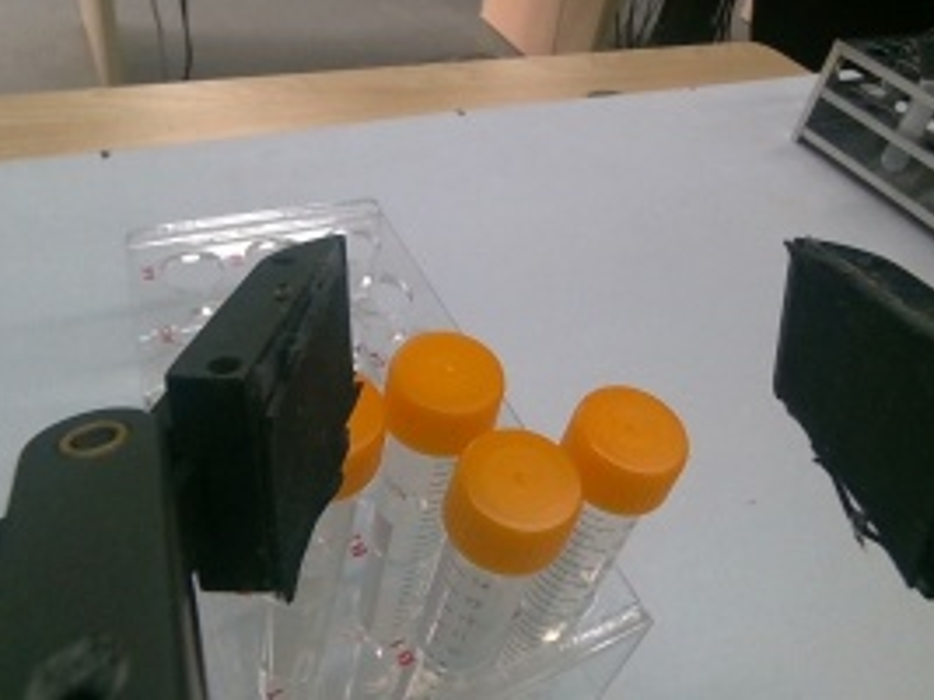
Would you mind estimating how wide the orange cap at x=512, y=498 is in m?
0.020 m

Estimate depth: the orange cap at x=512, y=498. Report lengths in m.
0.116 m

